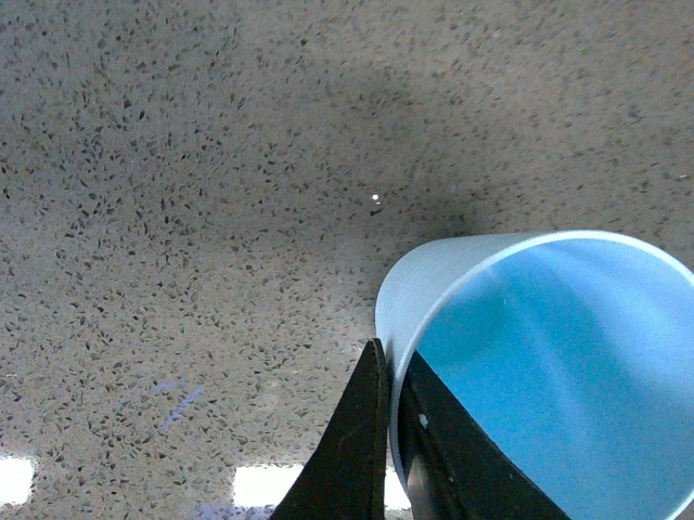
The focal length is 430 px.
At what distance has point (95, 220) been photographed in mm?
156

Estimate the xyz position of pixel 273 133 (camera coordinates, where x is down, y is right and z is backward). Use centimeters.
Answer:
(-5.1, -2.8, -16.7)

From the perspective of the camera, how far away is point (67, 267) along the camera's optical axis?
0.508 feet

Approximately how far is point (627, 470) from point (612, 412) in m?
0.015

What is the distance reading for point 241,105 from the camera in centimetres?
16.4

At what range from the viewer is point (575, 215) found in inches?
7.40

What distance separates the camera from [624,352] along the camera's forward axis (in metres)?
0.113

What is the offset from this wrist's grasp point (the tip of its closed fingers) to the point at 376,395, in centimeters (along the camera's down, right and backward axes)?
(0.2, -0.3, 2.3)

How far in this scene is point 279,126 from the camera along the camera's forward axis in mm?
167

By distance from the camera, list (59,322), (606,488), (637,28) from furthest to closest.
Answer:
1. (637,28)
2. (59,322)
3. (606,488)

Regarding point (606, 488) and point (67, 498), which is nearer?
point (606, 488)

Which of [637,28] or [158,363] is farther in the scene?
[637,28]

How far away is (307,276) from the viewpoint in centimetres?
17.0

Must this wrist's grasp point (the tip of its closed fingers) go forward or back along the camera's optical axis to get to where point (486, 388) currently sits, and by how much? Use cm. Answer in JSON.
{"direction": "forward", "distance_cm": 4.9}

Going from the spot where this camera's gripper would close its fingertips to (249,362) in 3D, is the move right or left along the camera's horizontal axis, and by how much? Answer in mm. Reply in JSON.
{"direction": "left", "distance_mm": 46}

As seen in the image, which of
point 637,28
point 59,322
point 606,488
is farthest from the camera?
point 637,28

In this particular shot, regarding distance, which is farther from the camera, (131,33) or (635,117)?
(635,117)

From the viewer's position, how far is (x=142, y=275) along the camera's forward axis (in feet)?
0.523

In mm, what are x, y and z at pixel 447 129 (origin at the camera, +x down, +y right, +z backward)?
(-57, 42, -178)

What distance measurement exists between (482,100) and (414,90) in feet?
0.097

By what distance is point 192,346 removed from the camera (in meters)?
0.163

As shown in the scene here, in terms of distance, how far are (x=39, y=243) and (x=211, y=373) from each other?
7.7cm

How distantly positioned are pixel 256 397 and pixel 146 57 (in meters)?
0.134

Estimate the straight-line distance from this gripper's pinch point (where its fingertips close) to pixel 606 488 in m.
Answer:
0.062

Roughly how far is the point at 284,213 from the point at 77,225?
7.5 centimetres

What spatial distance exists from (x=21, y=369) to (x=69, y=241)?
4.9 centimetres

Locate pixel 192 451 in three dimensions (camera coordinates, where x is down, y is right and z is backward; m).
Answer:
(0.071, -0.059, -0.165)
